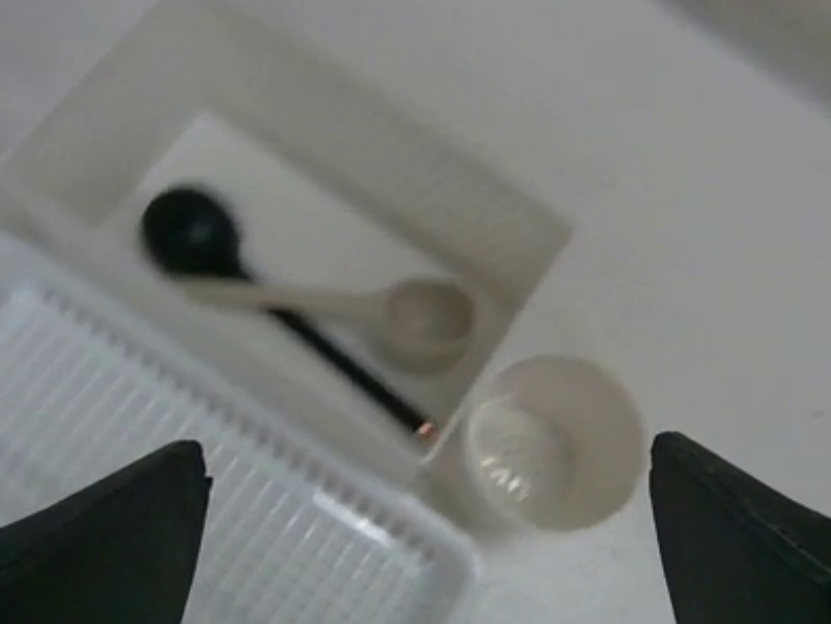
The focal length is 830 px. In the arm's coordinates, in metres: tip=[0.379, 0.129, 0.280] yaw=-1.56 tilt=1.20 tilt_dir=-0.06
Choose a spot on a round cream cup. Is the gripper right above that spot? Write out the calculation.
Round cream cup: pixel (557, 442)
Where the gripper would land: (352, 557)
Gap right in the image ≈ 0.101 m
Gap up in the image ≈ 0.056 m
Image right, in the arm's axes = (cos(yaw), sin(yaw)) = (cos(-1.56), sin(-1.56)) = (0.011, -1.000)
Image up, in the arm's axes = (-sin(yaw), cos(yaw)) = (1.000, 0.011)
Move = gap right * image right + gap up * image up = 0.101 * (0.011, -1.000) + 0.056 * (1.000, 0.011) = (0.057, -0.100) m
Target = tip + move = (0.379, 0.129) + (0.057, -0.100) = (0.436, 0.029) m
Length of the move = sqrt(0.057^2 + (-0.100)^2) = 0.115 m
Lined up (within 0.02 m)? 0.115 >= 0.02, so no
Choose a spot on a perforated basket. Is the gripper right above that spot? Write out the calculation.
Perforated basket: pixel (296, 543)
Where the gripper would land: (352, 557)
Gap right in the image ≈ -0.026 m
Gap up in the image ≈ 0.006 m
Image right, in the arm's axes = (cos(yaw), sin(yaw)) = (cos(-1.56), sin(-1.56)) = (0.011, -1.000)
Image up, in the arm's axes = (-sin(yaw), cos(yaw)) = (1.000, 0.011)
Move = gap right * image right + gap up * image up = -0.026 * (0.011, -1.000) + 0.006 * (1.000, 0.011) = (0.006, 0.026) m
Target = tip + move = (0.379, 0.129) + (0.006, 0.026) = (0.385, 0.155) m
Length of the move = sqrt(0.006^2 + 0.026^2) = 0.027 m
Lined up (within 0.02 m)? 0.027 >= 0.02, so no
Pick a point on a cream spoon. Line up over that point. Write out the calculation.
Cream spoon: pixel (348, 296)
Where the gripper would land: (352, 557)
Gap right in the image ≈ -0.006 m
Gap up in the image ≈ 0.128 m
Image right, in the arm's axes = (cos(yaw), sin(yaw)) = (cos(-1.56), sin(-1.56)) = (0.011, -1.000)
Image up, in the arm's axes = (-sin(yaw), cos(yaw)) = (1.000, 0.011)
Move = gap right * image right + gap up * image up = -0.006 * (0.011, -1.000) + 0.128 * (1.000, 0.011) = (0.128, 0.007) m
Target = tip + move = (0.379, 0.129) + (0.128, 0.007) = (0.507, 0.136) m
Length of the move = sqrt(0.128^2 + 0.007^2) = 0.128 m
Lined up before the move (within 0.02 m)? 0.128 >= 0.02, so no
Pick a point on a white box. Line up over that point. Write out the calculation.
White box: pixel (411, 187)
Where the gripper would land: (352, 557)
Gap right in the image ≈ 0.021 m
Gap up in the image ≈ 0.168 m
Image right, in the arm's axes = (cos(yaw), sin(yaw)) = (cos(-1.56), sin(-1.56)) = (0.011, -1.000)
Image up, in the arm's axes = (-sin(yaw), cos(yaw)) = (1.000, 0.011)
Move = gap right * image right + gap up * image up = 0.021 * (0.011, -1.000) + 0.168 * (1.000, 0.011) = (0.168, -0.019) m
Target = tip + move = (0.379, 0.129) + (0.168, -0.019) = (0.547, 0.110) m
Length of the move = sqrt(0.168^2 + (-0.019)^2) = 0.169 m
Lined up before the move (within 0.02 m)? 0.169 >= 0.02, so no
